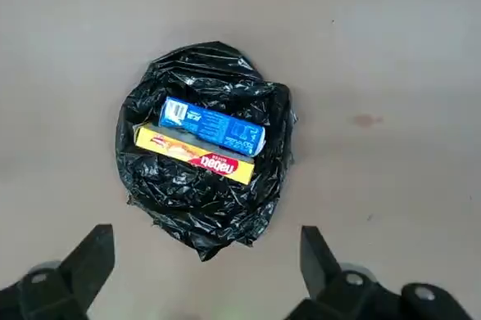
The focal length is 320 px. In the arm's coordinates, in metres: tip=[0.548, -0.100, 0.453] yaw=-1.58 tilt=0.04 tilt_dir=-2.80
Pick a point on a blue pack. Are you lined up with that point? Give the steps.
Blue pack: at (242, 136)
Where the gripper would land: (221, 119)
Offset right in the image: about 0.035 m
Offset up in the image: about -0.031 m
Image right, in the arm's axes = (cos(yaw), sin(yaw)) = (cos(-1.58), sin(-1.58)) = (-0.009, -1.000)
Image up, in the arm's axes = (-sin(yaw), cos(yaw)) = (1.000, -0.009)
Move = offset right * image right + offset up * image up = 0.035 * (-0.009, -1.000) + (-0.031) * (1.000, -0.009) = (-0.031, -0.035) m
Goal = tip + move = (0.548, -0.100) + (-0.031, -0.035) = (0.517, -0.135) m
Distance to move = sqrt((-0.031)^2 + (-0.035)^2) = 0.047 m
Lined up (within 0.02 m)? 0.047 >= 0.02, so no
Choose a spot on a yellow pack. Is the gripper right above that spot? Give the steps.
Yellow pack: at (161, 140)
Where the gripper would land: (221, 119)
Offset right in the image: about -0.098 m
Offset up in the image: about -0.030 m
Image right, in the arm's axes = (cos(yaw), sin(yaw)) = (cos(-1.58), sin(-1.58)) = (-0.009, -1.000)
Image up, in the arm's axes = (-sin(yaw), cos(yaw)) = (1.000, -0.009)
Move = offset right * image right + offset up * image up = -0.098 * (-0.009, -1.000) + (-0.030) * (1.000, -0.009) = (-0.029, 0.098) m
Goal = tip + move = (0.548, -0.100) + (-0.029, 0.098) = (0.519, -0.002) m
Distance to move = sqrt((-0.029)^2 + 0.098^2) = 0.102 m
Lined up (within 0.02 m)? 0.102 >= 0.02, so no
